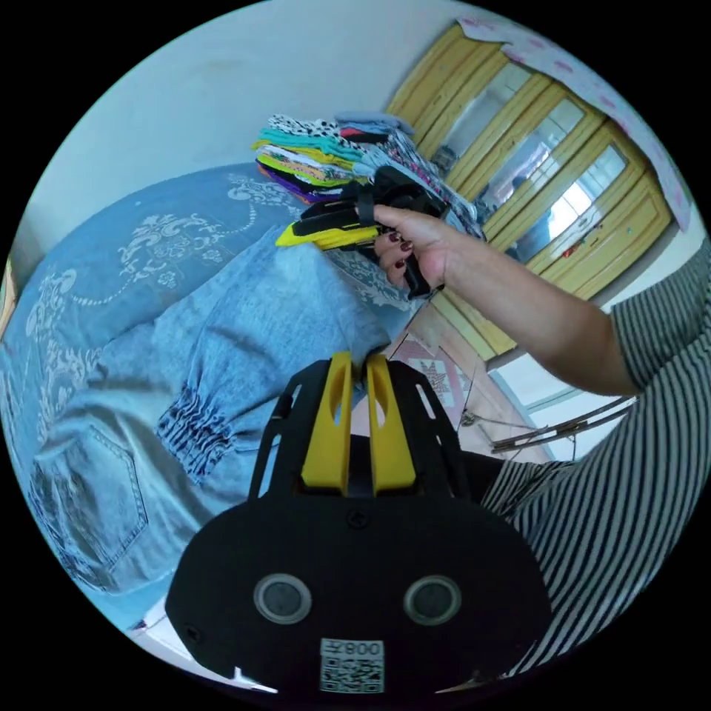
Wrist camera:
[request] how far apart pixel (196, 215) and pixel (432, 310)
[1] 2.01 m [2] 5.47 m [3] 3.32 m
[reply] [1]
[request] Give me the direct distance from pixel (483, 361) to pixel (506, 415).
[1] 0.71 m [2] 0.43 m [3] 0.26 m [4] 0.16 m
[reply] [1]
[request] Looking at this photo, what's the depth of pixel (497, 384)?
[1] 4.20 m [2] 2.17 m
[reply] [2]
[request] Need to know if pixel (309, 183) is further from the camera than pixel (463, 512).
[1] No [2] Yes
[reply] [2]
[request] Please report the distance between the lens and pixel (483, 361).
[1] 3.50 m [2] 2.19 m
[reply] [2]
[request] I need the actual distance from pixel (497, 384) to pixel (309, 183), not the on-screen one.
[1] 2.59 m [2] 0.54 m [3] 5.66 m [4] 1.19 m
[reply] [1]
[request] Need to know how much deeper pixel (506, 415) is than pixel (196, 215).
[1] 3.13 m [2] 6.20 m [3] 1.58 m [4] 12.26 m
[reply] [3]
